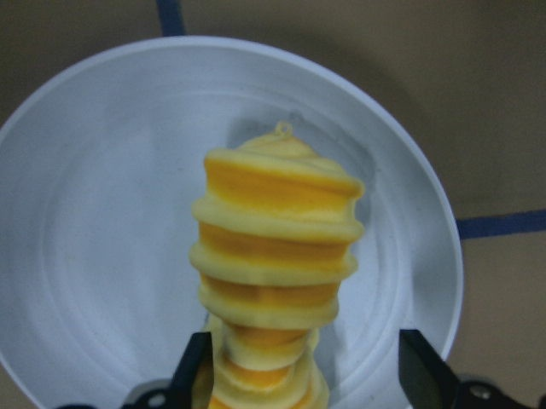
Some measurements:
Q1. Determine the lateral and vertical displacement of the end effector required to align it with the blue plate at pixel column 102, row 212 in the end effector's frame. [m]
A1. left: 0.089, up: 0.052

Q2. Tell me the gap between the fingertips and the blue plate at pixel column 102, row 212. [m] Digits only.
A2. 0.106

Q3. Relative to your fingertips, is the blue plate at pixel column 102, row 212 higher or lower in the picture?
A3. higher

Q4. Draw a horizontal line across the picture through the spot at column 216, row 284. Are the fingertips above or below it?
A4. below

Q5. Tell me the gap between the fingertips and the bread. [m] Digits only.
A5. 0.056

